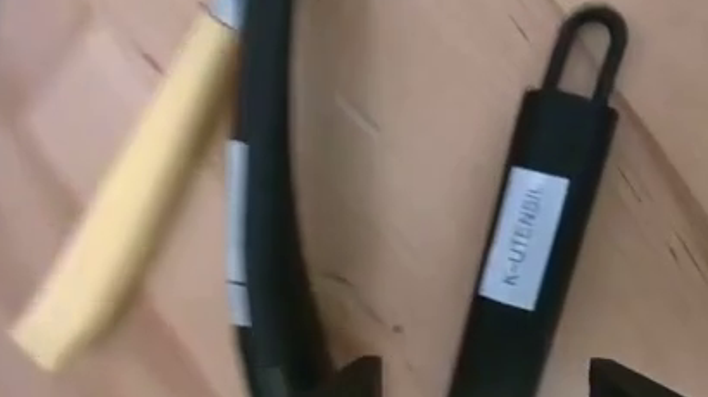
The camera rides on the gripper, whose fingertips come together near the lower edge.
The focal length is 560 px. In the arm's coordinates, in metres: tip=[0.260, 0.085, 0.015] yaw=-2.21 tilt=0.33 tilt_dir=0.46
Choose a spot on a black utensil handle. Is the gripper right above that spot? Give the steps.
Black utensil handle: pixel (524, 299)
Spot straight below the gripper: (504, 361)
Gap right in the image ≈ 0.003 m
Gap up in the image ≈ 0.014 m
Image right, in the arm's axes = (cos(yaw), sin(yaw)) = (cos(-2.21), sin(-2.21)) = (-0.597, -0.803)
Image up, in the arm's axes = (-sin(yaw), cos(yaw)) = (0.803, -0.597)
Move = gap right × image right + gap up × image up = 0.003 × (-0.597, -0.803) + 0.014 × (0.803, -0.597) = (0.009, -0.011) m
Goal = tip + move = (0.260, 0.085) + (0.009, -0.011) = (0.269, 0.074) m
Distance to move = √(0.009² + (-0.011)²) = 0.014 m
Lined up (within 0.02 m)? 0.014 < 0.02, so yes
